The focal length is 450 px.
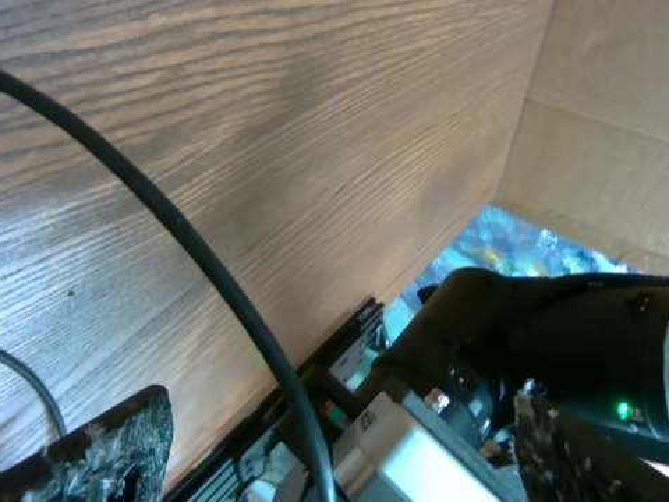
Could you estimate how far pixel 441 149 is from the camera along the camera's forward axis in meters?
0.544

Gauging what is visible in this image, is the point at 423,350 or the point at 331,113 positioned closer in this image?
the point at 423,350

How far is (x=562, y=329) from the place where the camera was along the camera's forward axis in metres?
0.170

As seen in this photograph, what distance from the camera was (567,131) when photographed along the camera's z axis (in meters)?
0.721

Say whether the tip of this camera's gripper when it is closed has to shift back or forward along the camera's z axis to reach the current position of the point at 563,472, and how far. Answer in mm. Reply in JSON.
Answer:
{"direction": "back", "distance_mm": 21}

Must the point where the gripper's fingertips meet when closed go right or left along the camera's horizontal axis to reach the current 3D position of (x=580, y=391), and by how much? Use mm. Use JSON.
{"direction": "right", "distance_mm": 90}

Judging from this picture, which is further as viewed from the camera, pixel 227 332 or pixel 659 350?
pixel 227 332

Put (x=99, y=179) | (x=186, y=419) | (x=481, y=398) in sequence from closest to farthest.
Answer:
(x=481, y=398) → (x=99, y=179) → (x=186, y=419)

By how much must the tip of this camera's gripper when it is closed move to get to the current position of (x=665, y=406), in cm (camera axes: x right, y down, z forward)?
(10.6, 1.7, 4.8)

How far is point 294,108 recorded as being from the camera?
1.014 feet

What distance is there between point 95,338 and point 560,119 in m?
0.727

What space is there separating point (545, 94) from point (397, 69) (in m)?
0.442

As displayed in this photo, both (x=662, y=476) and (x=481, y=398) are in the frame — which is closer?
(x=662, y=476)

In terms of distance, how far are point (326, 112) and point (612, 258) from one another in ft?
2.200

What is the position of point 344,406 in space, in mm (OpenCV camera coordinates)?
(4, 58, 168)

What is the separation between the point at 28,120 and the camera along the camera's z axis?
7.43 inches

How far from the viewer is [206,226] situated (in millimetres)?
295

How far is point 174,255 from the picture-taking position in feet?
0.932

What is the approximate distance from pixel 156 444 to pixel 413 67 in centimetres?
39.5

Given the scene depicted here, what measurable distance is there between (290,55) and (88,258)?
0.169 metres

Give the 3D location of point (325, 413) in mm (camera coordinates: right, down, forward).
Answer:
(-3, 59, 166)

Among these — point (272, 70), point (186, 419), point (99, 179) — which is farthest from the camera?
point (186, 419)

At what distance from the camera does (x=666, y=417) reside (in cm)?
14.3

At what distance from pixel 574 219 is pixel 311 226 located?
596mm

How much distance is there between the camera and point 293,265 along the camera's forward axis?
0.398m

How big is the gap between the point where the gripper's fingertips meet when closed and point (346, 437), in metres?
0.046

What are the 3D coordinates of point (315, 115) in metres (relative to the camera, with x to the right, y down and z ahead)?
(-0.014, -0.099, 0.330)
